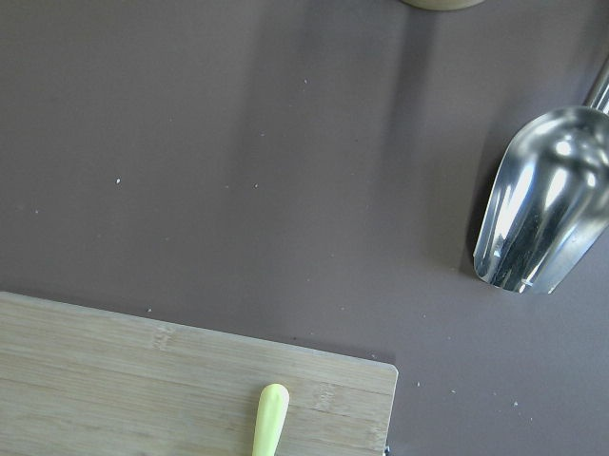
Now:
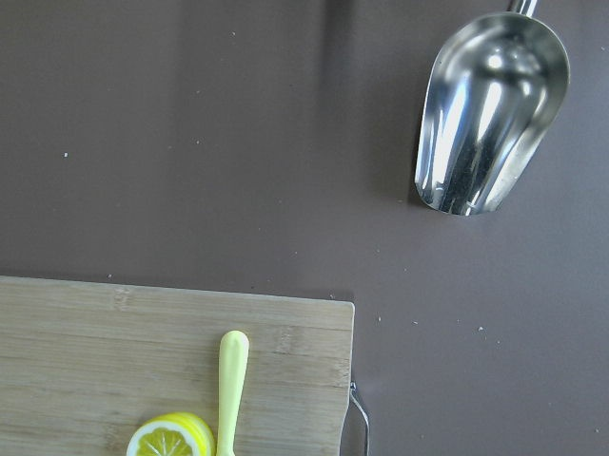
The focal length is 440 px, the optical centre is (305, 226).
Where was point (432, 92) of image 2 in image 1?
[503, 167]
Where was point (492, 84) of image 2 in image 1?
[558, 169]
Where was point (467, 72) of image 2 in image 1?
[536, 154]
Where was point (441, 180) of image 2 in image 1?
[498, 254]
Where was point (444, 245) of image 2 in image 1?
[490, 318]
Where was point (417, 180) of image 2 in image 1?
[476, 249]
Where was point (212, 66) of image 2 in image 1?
[279, 110]
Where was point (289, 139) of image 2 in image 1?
[349, 193]
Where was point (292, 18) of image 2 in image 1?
[365, 74]
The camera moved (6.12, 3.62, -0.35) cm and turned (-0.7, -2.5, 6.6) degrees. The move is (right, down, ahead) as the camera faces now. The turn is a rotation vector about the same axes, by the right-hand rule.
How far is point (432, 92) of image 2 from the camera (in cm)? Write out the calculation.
In image 1: (503, 167)
Lens distortion: small
Corrected for the turn = (503, 167) rotated by (0.7, 2.5, -6.6) degrees = (518, 136)
Shift in x = 518 - 432 = 86 px
Pixels from centre = 518 - 305 = 213 px
Depth = (focal length * move right - pixels from centre * move ahead) / shift = (440 * 6.12 - 213 * (-0.35)) / 86 = (2692.8 - (-74.55)) / 86 = 2767.35 / 86 = 32.2 cm
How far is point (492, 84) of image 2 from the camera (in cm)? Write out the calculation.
In image 1: (558, 169)
Lens distortion: small
Corrected for the turn = (558, 169) rotated by (0.7, 2.5, -6.6) degrees = (576, 131)
Shift in x = 576 - 492 = 84 px
Pixels from centre = 576 - 305 = 271 px
Depth = (focal length * move right - pixels from centre * move ahead) / shift = (440 * 6.12 - 271 * (-0.35)) / 84 = (2692.8 - (-94.85)) / 84 = 2787.65 / 84 = 33.2 cm
